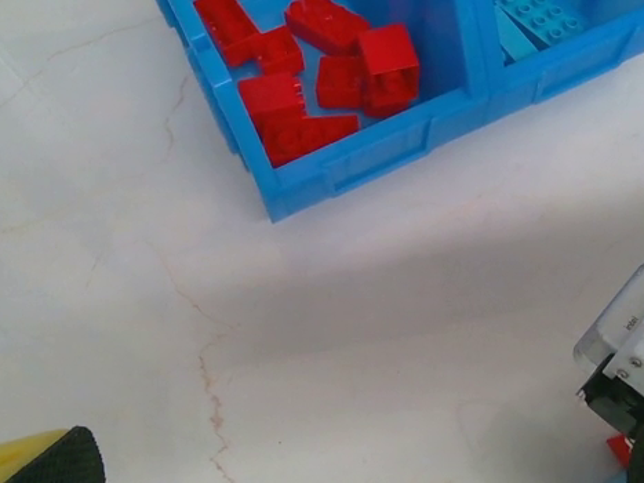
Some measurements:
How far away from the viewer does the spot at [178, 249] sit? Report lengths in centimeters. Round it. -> 37
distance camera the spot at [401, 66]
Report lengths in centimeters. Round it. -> 34
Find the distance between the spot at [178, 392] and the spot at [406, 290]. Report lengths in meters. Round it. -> 0.15
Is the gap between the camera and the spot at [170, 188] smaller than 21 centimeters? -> No
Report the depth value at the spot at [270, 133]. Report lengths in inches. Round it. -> 15
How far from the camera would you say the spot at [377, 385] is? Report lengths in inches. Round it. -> 12
